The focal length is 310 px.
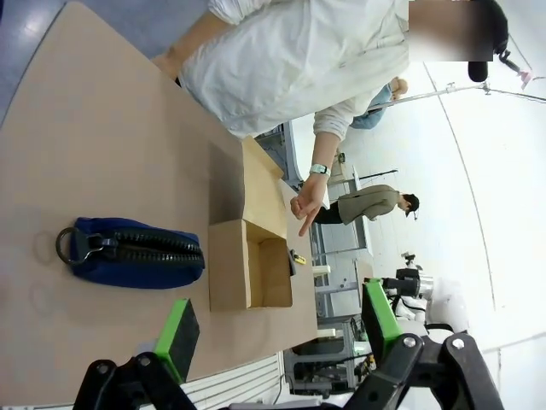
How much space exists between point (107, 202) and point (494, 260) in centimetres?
433.7

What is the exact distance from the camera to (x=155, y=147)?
53.2 centimetres

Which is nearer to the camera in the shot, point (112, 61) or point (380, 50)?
point (112, 61)

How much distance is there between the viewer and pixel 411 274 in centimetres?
91.4

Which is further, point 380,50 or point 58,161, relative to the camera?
point 380,50

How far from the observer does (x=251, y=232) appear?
2.399 feet

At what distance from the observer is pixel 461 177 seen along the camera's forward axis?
3755 mm

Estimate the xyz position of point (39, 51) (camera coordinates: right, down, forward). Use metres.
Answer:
(-0.329, -0.222, 0.301)

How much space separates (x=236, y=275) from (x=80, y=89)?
0.435 metres

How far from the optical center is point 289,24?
576 mm

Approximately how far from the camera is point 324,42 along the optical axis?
1.934 ft

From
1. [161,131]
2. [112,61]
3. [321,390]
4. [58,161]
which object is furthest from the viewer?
[321,390]

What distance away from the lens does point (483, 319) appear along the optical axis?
3.195 m

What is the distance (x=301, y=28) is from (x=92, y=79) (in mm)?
423

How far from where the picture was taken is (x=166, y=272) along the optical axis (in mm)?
423

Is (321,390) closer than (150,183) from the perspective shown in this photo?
No

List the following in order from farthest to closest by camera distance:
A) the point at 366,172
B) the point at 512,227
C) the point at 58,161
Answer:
the point at 366,172 > the point at 512,227 > the point at 58,161

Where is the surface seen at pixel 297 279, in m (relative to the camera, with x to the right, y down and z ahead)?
(0.084, 0.254, 1.099)

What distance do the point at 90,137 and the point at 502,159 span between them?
4.732 m

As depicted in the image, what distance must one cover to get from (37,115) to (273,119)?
0.601 meters

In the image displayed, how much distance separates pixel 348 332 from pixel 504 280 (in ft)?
8.091

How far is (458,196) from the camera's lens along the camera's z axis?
372.7cm

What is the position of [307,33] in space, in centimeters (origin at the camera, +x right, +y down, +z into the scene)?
(7.0, -36.9, 57.5)
